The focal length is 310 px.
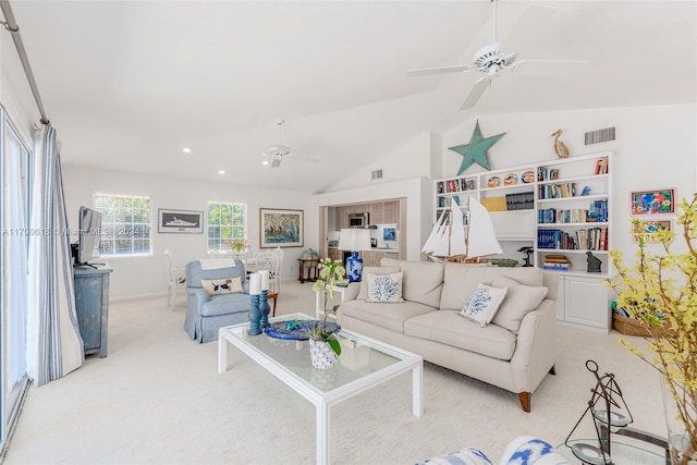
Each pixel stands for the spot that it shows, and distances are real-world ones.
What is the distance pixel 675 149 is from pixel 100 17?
5871 millimetres

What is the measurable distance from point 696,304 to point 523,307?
72.0 inches

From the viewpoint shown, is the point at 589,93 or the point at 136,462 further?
the point at 589,93

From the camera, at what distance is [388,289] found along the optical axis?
3391 millimetres

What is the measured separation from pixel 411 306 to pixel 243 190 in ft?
17.1

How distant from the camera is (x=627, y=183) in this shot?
13.5 feet

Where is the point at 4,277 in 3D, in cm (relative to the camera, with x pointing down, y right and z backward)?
(26, -203, -185)

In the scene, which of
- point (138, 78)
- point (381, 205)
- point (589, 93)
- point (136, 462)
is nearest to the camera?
point (136, 462)

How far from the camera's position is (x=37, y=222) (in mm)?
2523

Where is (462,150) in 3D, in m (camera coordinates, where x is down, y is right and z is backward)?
(-1.49, 2.08, -5.72)

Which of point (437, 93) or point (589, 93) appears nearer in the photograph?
point (589, 93)

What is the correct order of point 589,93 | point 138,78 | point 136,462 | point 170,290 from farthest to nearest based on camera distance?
1. point 170,290
2. point 589,93
3. point 138,78
4. point 136,462

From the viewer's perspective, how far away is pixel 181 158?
5359mm

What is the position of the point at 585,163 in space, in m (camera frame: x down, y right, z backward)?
(-0.98, 3.38, -4.46)

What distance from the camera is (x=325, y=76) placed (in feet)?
11.0

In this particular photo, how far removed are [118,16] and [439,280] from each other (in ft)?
11.1

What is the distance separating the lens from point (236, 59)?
8.95 feet

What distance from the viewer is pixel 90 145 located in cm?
443

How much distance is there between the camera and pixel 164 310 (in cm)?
484

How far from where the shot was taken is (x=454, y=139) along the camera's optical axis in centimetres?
591

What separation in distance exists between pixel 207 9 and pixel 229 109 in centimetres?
178

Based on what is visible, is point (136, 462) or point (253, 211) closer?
point (136, 462)

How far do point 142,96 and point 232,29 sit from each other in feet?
4.91
